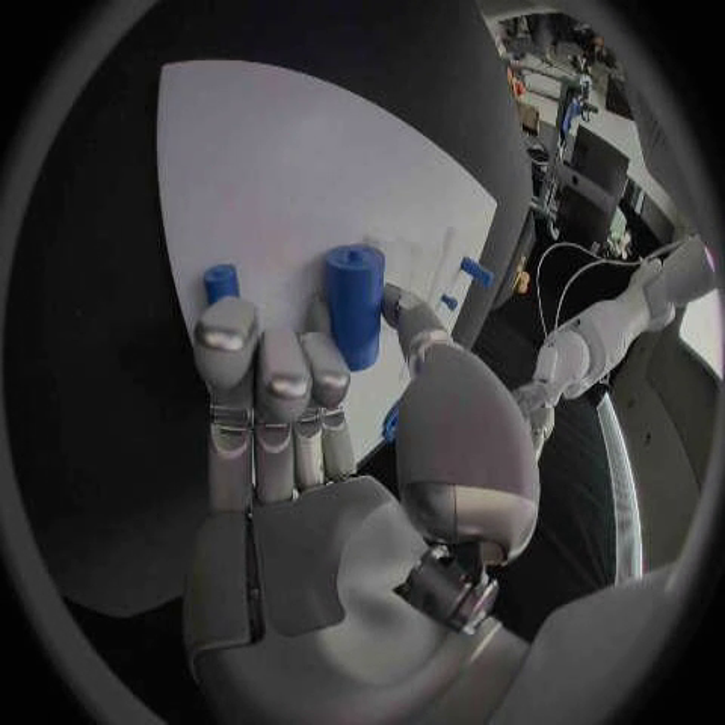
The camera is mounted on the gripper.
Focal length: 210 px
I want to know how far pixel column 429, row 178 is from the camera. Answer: 12.7 centimeters
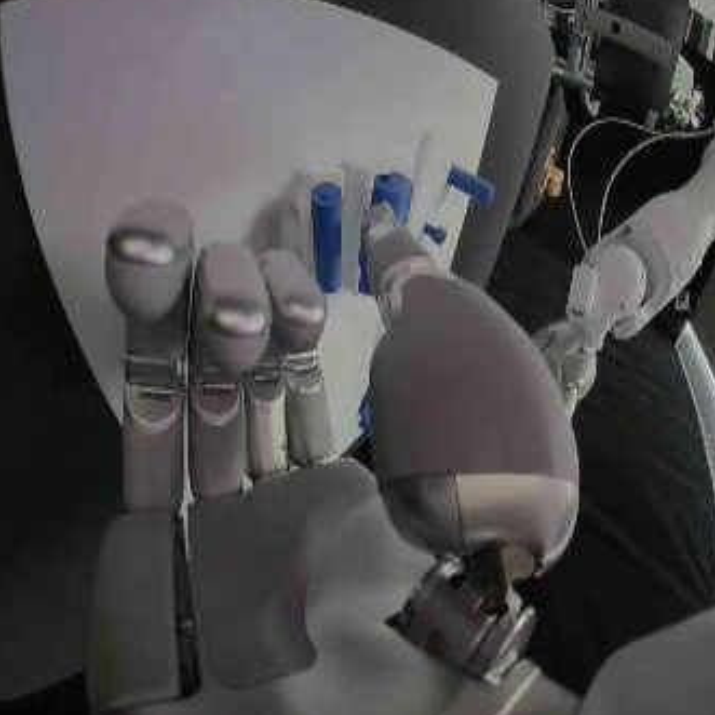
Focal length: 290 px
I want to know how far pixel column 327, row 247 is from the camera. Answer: 13.3 centimeters
